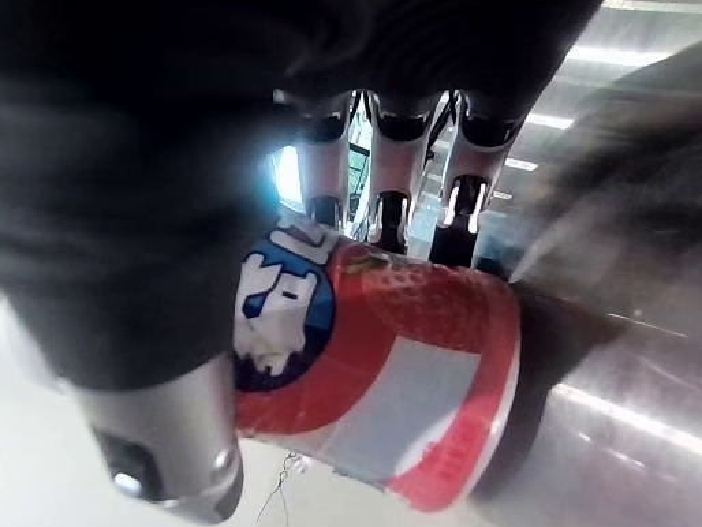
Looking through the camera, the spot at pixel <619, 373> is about 13.1 centimetres away.
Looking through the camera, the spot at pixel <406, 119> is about 12.9 centimetres away.
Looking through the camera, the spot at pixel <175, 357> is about 6.3 centimetres away.
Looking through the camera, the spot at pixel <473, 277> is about 11.7 centimetres away.
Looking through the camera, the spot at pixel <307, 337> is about 9.6 centimetres away.
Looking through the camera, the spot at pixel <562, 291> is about 16.1 centimetres away.
